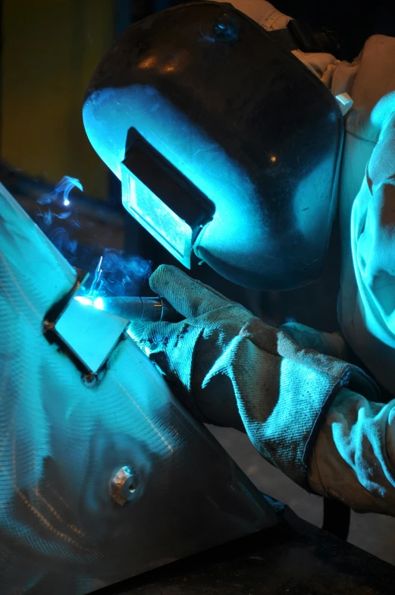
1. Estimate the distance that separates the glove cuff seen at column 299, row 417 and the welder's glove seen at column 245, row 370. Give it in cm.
Roughly 9.0 cm
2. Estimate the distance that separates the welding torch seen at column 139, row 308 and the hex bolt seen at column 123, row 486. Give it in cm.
Roughly 28.3 cm
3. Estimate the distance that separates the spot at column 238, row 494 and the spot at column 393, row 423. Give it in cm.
Roughly 24.7 cm
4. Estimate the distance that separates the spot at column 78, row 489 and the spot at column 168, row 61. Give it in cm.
Roughly 55.1 cm
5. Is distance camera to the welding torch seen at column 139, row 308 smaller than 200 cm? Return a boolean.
True
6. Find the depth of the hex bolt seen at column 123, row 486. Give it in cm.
Roughly 99.5 cm
